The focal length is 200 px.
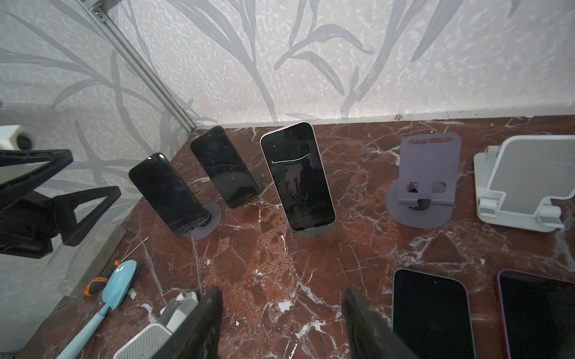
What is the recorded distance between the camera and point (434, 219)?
283mm

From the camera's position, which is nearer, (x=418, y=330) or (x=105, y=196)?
(x=418, y=330)

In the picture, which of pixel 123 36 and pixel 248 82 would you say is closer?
pixel 248 82

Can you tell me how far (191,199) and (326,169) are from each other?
269mm

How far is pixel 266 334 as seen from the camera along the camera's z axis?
28.1 centimetres

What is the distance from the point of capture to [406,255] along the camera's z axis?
27.2cm

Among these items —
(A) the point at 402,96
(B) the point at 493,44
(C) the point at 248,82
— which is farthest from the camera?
(C) the point at 248,82

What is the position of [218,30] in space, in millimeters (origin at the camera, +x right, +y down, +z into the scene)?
(-141, -325, 466)

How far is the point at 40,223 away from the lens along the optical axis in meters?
0.241

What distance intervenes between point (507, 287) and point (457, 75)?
31.6 centimetres

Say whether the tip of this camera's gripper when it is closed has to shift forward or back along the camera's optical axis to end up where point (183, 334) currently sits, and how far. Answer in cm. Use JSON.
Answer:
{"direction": "back", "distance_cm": 2.8}

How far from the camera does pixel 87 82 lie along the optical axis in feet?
1.823

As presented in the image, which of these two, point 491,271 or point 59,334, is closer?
point 491,271

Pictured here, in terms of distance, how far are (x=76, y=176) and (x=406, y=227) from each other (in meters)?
0.790

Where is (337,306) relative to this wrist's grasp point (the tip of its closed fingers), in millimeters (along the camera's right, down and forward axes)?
(77, 105, 174)

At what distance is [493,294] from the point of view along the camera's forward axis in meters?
0.221

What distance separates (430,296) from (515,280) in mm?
82

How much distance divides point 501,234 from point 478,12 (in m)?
0.289

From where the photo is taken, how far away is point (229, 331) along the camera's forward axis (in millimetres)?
301

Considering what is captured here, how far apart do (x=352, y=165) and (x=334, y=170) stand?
0.034 metres

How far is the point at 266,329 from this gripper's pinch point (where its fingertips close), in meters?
0.241

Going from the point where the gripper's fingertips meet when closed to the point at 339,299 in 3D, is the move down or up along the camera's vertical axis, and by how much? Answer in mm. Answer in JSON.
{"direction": "down", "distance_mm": 99}

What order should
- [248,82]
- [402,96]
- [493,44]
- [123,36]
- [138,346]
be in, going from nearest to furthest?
[138,346], [493,44], [402,96], [248,82], [123,36]

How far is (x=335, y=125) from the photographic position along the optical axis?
47.2 centimetres

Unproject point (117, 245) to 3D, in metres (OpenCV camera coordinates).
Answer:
(-0.420, 0.157, 0.523)

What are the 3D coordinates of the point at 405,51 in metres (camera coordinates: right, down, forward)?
(0.221, -0.214, 0.357)

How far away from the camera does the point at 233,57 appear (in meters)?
0.504
